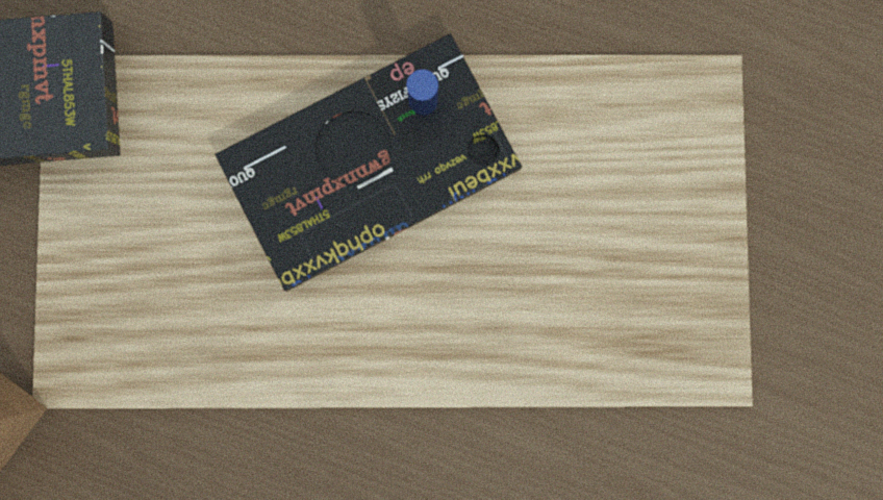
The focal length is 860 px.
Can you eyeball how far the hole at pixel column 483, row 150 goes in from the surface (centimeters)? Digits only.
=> 1
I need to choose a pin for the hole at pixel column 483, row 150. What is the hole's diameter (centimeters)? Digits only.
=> 2
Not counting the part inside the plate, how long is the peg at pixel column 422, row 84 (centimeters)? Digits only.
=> 4
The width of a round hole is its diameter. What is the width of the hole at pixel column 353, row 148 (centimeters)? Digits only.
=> 5
